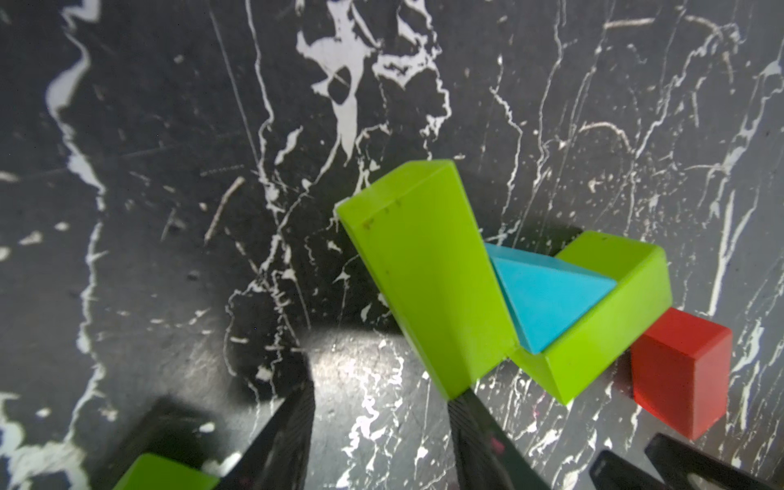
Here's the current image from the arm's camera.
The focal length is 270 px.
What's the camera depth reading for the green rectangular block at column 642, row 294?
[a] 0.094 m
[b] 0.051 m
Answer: [a]
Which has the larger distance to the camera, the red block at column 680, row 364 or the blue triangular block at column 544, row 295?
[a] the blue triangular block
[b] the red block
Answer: [b]
